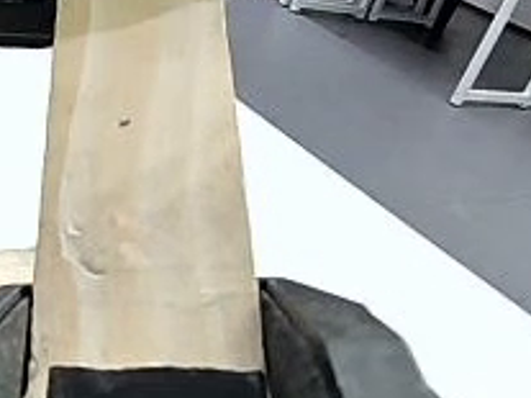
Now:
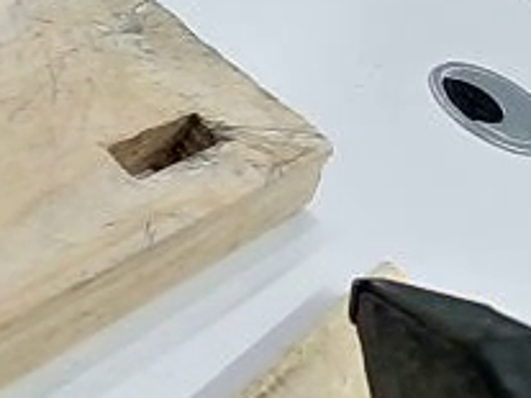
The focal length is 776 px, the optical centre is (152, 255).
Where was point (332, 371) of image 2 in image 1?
out of view
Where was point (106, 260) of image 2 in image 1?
out of view
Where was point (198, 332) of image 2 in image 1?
out of view
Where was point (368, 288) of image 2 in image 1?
on the gripper
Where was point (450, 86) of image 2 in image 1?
out of view
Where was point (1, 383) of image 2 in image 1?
out of view
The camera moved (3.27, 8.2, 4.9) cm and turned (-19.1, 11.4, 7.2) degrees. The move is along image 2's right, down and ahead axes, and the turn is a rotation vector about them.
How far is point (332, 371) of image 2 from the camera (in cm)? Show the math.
Same point in image 1: out of view, so can't triangulate
Depth: about 17.2 cm
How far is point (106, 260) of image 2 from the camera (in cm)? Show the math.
Same point in image 1: out of view, so can't triangulate
Depth: about 17.2 cm
